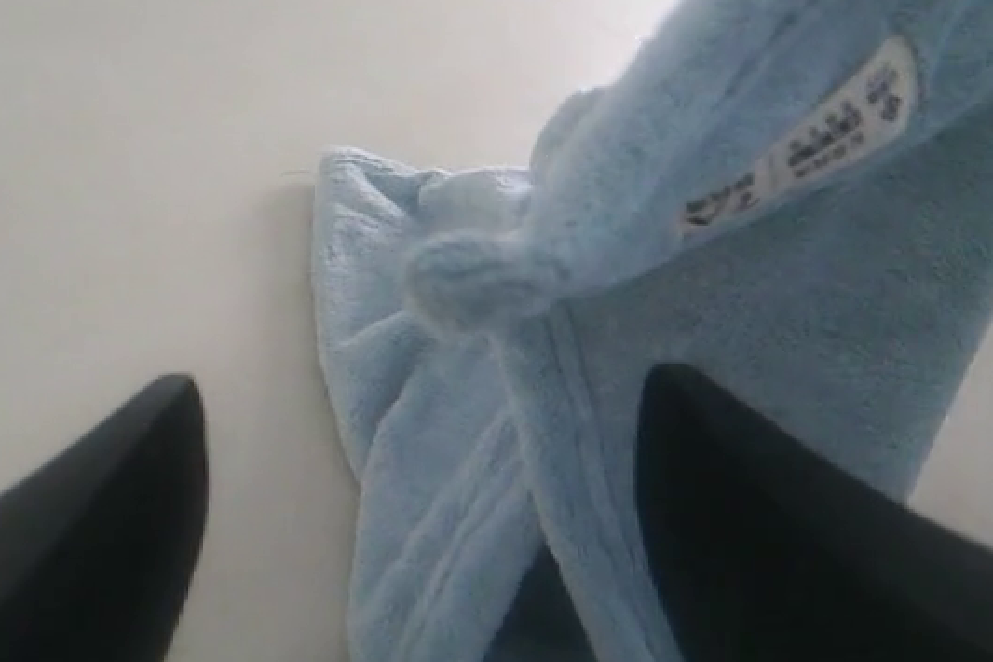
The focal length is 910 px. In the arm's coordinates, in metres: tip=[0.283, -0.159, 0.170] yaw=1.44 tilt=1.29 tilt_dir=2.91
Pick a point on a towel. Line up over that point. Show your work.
Towel: at (748, 260)
Going straight down, the gripper lands: below the picture
Gap right in the picture ≈ 0.096 m
Gap up in the picture ≈ 0.109 m
Picture right, in the arm's axes = (cos(yaw), sin(yaw)) = (cos(1.44), sin(1.44)) = (0.130, 0.991)
Picture up, in the arm's axes = (-sin(yaw), cos(yaw)) = (-0.991, 0.130)
Move = gap right · picture right + gap up · picture up = 0.096 · (0.130, 0.991) + 0.109 · (-0.991, 0.130) = (-0.096, 0.109) m
Target = tip + move = (0.283, -0.159) + (-0.096, 0.109) = (0.187, -0.050) m
Length of the move = √((-0.096)² + 0.109²) = 0.145 m
Already lined up (within 0.02 m)? 0.145 ≥ 0.02, so no
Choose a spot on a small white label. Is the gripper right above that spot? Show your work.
Small white label: at (867, 110)
Going straight down, the gripper lands: below the picture
Gap right in the picture ≈ 0.082 m
Gap up in the picture ≈ 0.086 m
Picture right, in the arm's axes = (cos(yaw), sin(yaw)) = (cos(1.44), sin(1.44)) = (0.130, 0.991)
Picture up, in the arm's axes = (-sin(yaw), cos(yaw)) = (-0.991, 0.130)
Move = gap right · picture right + gap up · picture up = 0.082 · (0.130, 0.991) + 0.086 · (-0.991, 0.130) = (-0.075, 0.092) m
Target = tip + move = (0.283, -0.159) + (-0.075, 0.092) = (0.208, -0.067) m
Length of the move = √((-0.075)² + 0.092²) = 0.119 m
Lined up (within 0.02 m)? 0.119 ≥ 0.02, so no
